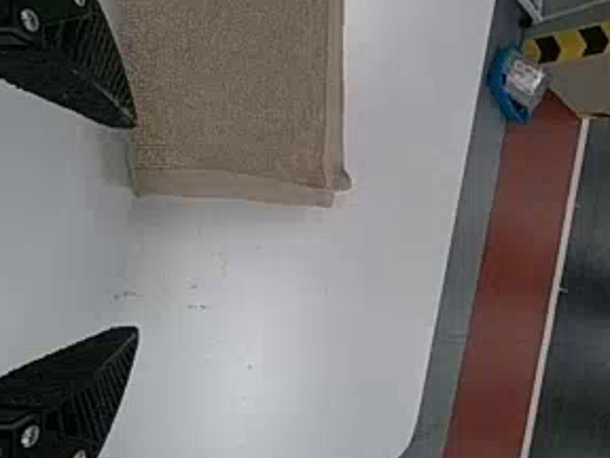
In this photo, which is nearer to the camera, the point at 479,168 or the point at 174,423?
the point at 174,423

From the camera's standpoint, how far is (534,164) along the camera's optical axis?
230.7 cm

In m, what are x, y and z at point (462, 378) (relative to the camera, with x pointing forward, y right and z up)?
(2.057, 0.711, -0.672)

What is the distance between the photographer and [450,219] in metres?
0.468

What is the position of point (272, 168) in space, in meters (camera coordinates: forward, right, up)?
(0.309, -0.022, 0.041)

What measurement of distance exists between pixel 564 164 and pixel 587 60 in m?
0.697

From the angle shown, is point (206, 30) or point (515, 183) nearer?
point (206, 30)

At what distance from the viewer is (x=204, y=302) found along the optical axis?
0.993 feet

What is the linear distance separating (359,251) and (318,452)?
17.0 centimetres

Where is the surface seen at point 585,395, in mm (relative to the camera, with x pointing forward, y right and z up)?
(3113, 1929, -1143)

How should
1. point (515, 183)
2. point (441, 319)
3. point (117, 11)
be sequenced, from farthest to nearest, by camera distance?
point (515, 183), point (441, 319), point (117, 11)

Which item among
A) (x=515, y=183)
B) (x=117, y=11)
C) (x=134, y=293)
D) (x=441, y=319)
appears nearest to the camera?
(x=117, y=11)

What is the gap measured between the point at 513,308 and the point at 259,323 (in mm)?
2281

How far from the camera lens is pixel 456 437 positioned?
81.42 inches

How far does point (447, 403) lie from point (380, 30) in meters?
1.947

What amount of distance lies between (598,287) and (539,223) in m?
1.107

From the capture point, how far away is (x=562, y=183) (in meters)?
2.559

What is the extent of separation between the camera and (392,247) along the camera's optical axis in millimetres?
417

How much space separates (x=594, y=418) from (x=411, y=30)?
383.2 cm

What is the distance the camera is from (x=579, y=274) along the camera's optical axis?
2.842 metres

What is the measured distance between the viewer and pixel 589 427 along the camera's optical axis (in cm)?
323.0

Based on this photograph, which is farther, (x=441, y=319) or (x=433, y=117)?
(x=441, y=319)

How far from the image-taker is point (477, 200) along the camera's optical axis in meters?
1.993
